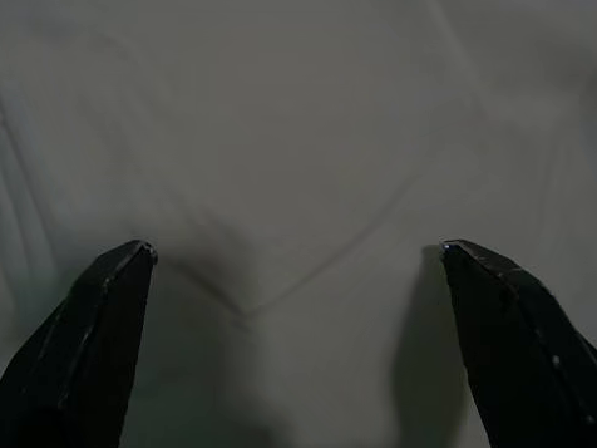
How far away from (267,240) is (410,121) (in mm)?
46

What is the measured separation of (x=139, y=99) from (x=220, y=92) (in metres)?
0.02

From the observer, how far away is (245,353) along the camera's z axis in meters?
0.12

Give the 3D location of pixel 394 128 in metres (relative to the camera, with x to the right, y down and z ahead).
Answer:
(0.023, -0.024, 0.127)

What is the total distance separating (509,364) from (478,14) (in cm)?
8.9

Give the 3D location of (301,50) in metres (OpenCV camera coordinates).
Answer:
(0.001, -0.044, 0.128)

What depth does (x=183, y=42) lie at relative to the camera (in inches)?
5.04

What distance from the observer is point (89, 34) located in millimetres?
128

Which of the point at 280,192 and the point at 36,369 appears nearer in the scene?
the point at 36,369

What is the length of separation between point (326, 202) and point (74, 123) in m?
0.07

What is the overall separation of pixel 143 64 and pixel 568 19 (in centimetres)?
10.7

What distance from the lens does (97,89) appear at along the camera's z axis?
0.409 feet

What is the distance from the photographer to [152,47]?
127mm

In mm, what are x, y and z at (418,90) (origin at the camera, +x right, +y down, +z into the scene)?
(30, -33, 129)

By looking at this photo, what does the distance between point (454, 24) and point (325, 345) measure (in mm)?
86

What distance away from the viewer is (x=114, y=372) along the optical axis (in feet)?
0.28

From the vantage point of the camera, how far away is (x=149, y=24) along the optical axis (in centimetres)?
12.9

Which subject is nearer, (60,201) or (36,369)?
(36,369)

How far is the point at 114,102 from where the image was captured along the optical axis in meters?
0.12

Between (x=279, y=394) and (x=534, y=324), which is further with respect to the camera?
(x=279, y=394)

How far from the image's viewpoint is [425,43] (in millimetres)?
131
